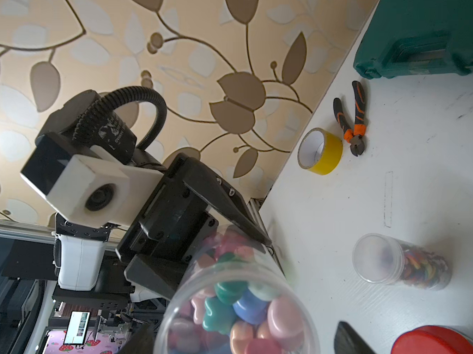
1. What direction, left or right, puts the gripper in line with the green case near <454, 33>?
I'd say right.
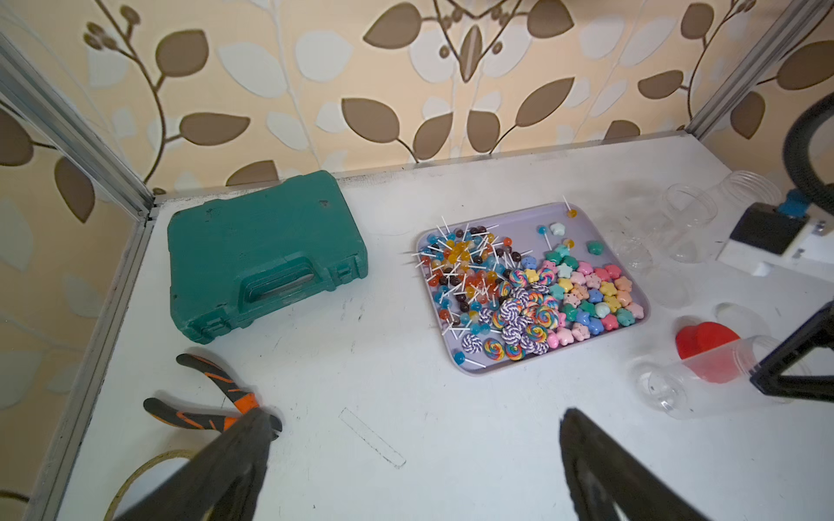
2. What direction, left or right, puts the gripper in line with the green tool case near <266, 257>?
I'd say left.
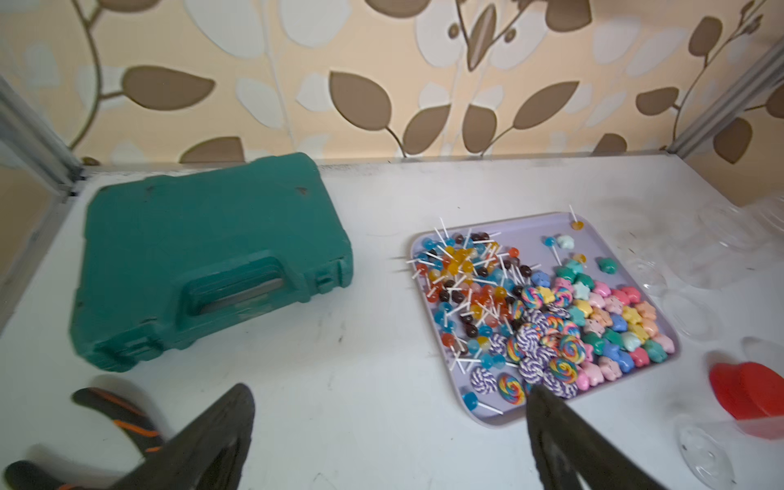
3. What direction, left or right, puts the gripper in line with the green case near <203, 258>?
I'd say left.
